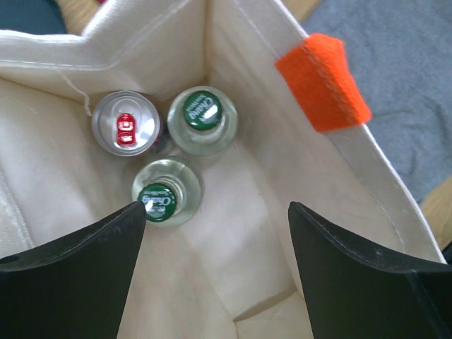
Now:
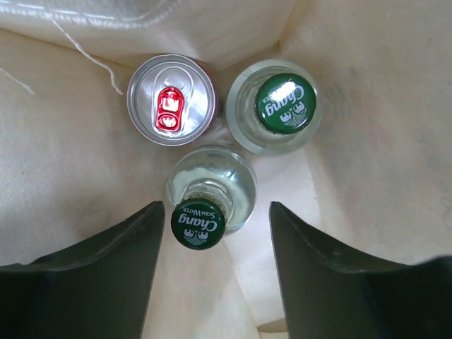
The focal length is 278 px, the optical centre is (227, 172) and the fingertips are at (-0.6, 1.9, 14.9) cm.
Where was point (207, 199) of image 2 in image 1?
[160, 183]
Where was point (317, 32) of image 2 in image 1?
[223, 65]
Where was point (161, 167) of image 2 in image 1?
[125, 179]
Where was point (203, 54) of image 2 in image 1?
[144, 87]
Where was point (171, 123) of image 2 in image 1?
[128, 139]
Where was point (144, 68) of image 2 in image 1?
[104, 102]
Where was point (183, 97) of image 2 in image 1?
[135, 120]
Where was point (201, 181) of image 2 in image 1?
[156, 177]
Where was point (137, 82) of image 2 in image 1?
[99, 112]
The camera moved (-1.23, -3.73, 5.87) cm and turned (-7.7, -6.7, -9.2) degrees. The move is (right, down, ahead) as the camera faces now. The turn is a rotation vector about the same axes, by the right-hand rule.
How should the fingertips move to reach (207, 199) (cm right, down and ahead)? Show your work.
Match in image 1: (160, 183)
Lens distortion: small
Corrected for the turn = (160, 183) rotated by (7.7, 6.7, 9.2) degrees = (195, 138)
Shift in y = 138 - 199 = -61 px
Pixels from centre = 138 - 172 = -34 px
Depth = (focal length * move down - pixels from centre * move ahead) / shift = (278 * (-3.73) - (-34) * 5.87) / (-61) = (-1036.94 - (-199.58)) / (-61) = -837.36 / (-61) = 13.7 cm
Right of the camera = (x - centre x) * depth / focal length = (207 - 227) * 13.7 / 278 = -1.0 cm
Down from the camera = (y - centre y) * depth / focal length = (199 - 172) * 13.7 / 278 = 1.3 cm
Offset = (right, down, depth) - fingertips = (-1.0, 1.3, 13.7) - (-0.6, 1.9, 14.9) = (-0.4, -0.6, -1.2) cm
Between the fingers? maybe
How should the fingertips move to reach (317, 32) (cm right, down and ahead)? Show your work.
Match in image 1: (223, 65)
Lens distortion: small
Corrected for the turn = (223, 65) rotated by (7.7, 6.7, 9.2) degrees = (278, 22)
Shift in x = 278 - 317 = -39 px
Pixels from centre = 278 - 227 = 51 px
Depth = (focal length * move right - pixels from centre * move ahead) / shift = (278 * (-1.23) - 51 * 5.87) / (-39) = (-341.94 - 299.37) / (-39) = -641.31 / (-39) = 16.4 cm
Right of the camera: about 5.4 cm
Down from the camera: about -8.4 cm
Offset = (right, down, depth) - fingertips = (5.4, -8.4, 16.4) - (-0.6, 1.9, 14.9) = (6.0, -10.3, 1.5) cm
Between the fingers? no
